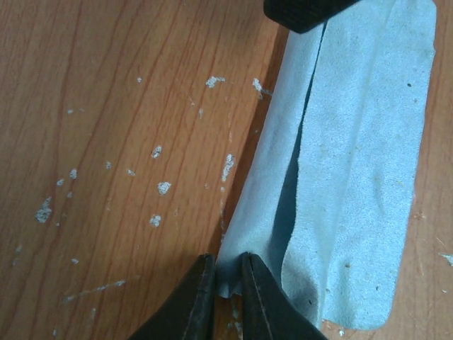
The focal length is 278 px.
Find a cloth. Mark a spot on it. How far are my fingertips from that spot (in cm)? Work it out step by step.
Where the fingertips would meet: at (228, 272), depth ≈ 9.5 cm
Cloth: at (361, 142), depth ≈ 10.7 cm
Forward = object depth - fingertip depth = 10.7 - 9.5 = 1.2 cm
Right of the fingertips ≈ 5.2 cm
Down from the fingertips ≈ -4.6 cm
Total distance = √(forward² + right² + down²) = √(1.2² + 5.2² + (-4.6)²) = 7.0 cm
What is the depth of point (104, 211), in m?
0.100
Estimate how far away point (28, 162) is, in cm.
10.1
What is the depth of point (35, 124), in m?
0.104
